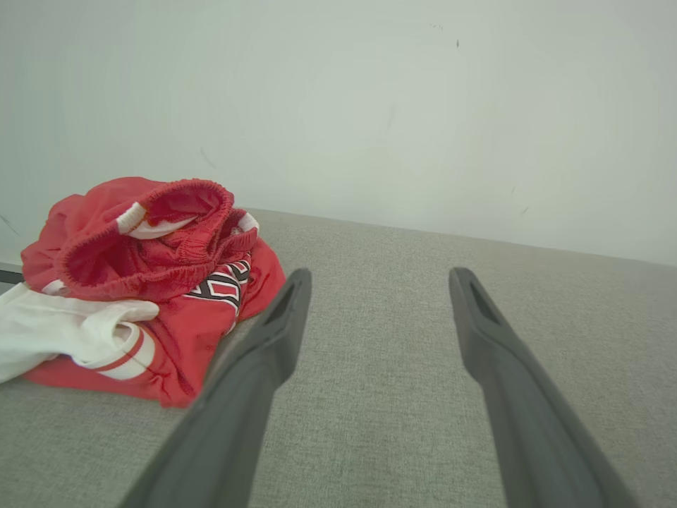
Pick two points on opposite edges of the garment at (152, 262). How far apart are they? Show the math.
Real size ≈ 14.2 cm
Opposite edges: (148, 397), (156, 181)
Apparent size = √((156 − 148)² + (397 − 181)²) = 216 px
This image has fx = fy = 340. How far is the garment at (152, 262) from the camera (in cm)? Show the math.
Depth = focal length × real size / apparent size = 340 × 14.2 / 216 = 22.4 cm
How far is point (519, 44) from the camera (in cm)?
52.1
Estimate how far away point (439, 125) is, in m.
0.584
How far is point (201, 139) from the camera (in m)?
0.612
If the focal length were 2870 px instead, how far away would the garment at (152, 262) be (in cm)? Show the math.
Depth = focal length × real size / apparent size = 2870 × 14.2 / 216 = 188.7 cm
